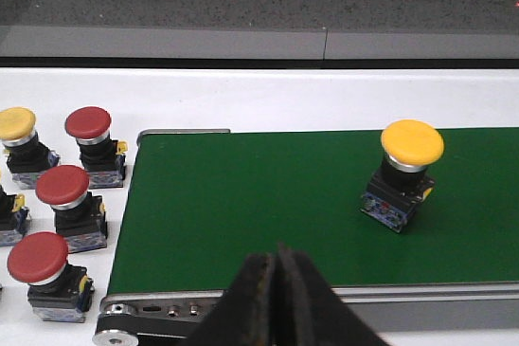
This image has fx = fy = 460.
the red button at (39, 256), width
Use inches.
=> 1.5 in
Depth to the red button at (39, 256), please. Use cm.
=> 31.1 cm
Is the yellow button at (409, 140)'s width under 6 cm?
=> Yes
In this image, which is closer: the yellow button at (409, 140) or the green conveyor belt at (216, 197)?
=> The yellow button
